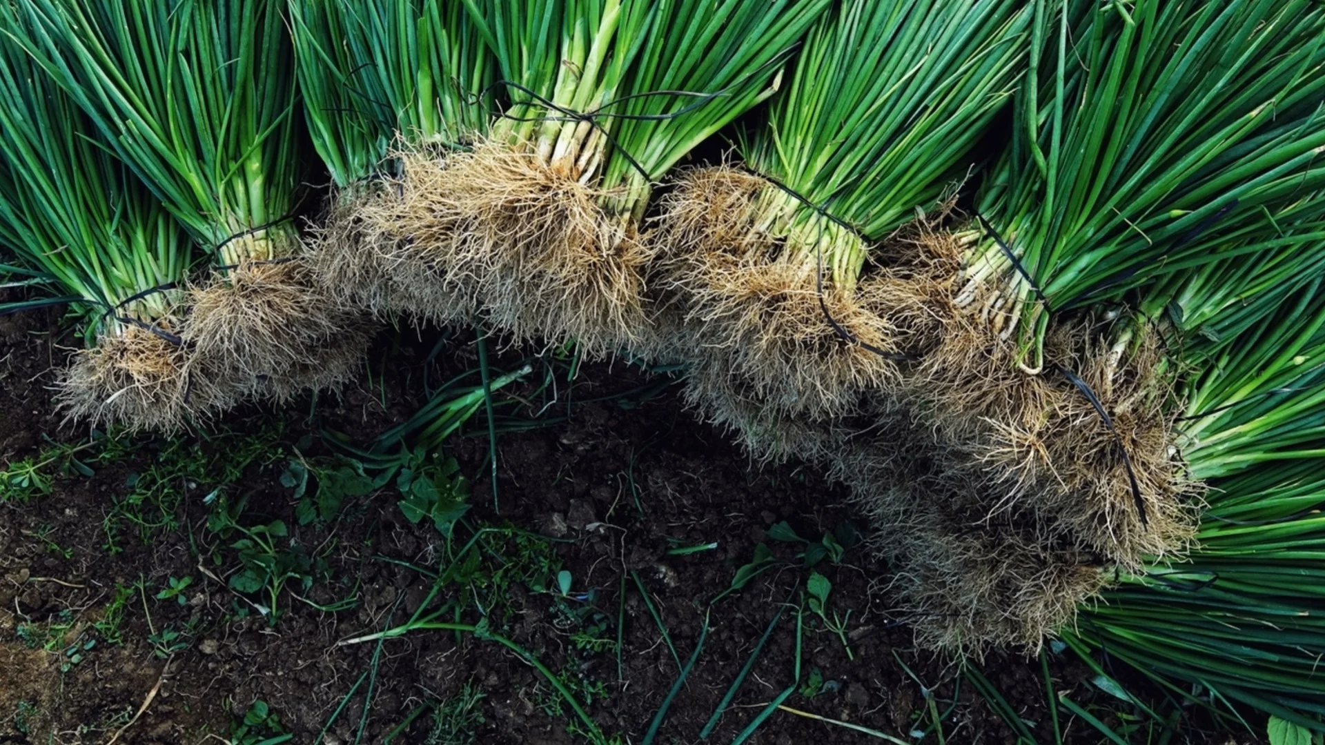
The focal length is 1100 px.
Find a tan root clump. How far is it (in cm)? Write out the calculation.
Pixel: (508, 248)
Edge pixels: (364, 201), (643, 293)
Size in pixels = sqrt((643 - 364)^2 + (293 - 201)^2) = 294 px
True size: about 17.0 cm
Depth = focal length * true size / size in pixels = 1100 * 17.0 / 294 = 63.6 cm
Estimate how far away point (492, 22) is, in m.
0.651
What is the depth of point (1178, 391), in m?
0.676
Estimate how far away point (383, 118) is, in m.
0.688
